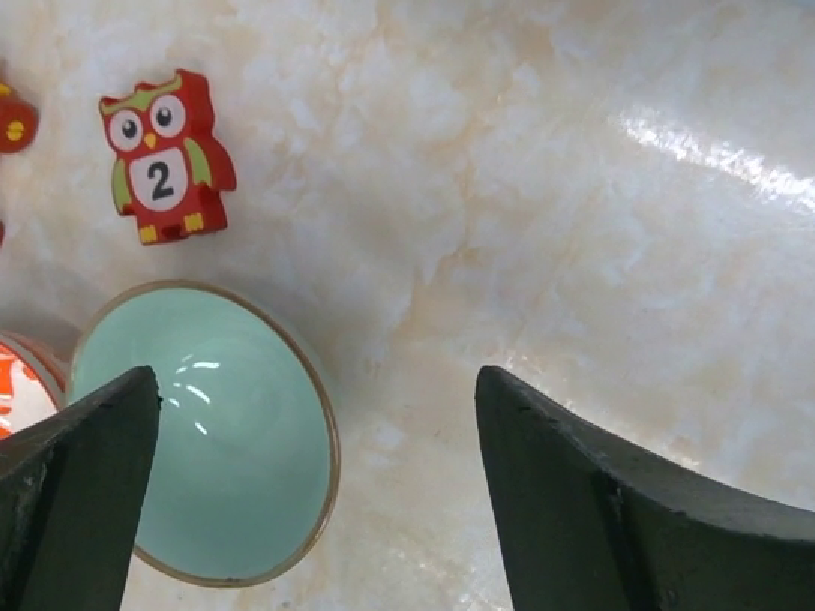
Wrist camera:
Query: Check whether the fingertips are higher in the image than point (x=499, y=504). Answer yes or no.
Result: Yes.
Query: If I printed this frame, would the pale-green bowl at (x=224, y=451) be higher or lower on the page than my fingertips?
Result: Lower.
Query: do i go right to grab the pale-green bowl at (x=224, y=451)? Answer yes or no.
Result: No.
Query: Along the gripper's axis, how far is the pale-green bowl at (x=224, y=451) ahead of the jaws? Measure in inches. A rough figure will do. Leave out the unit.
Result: 2
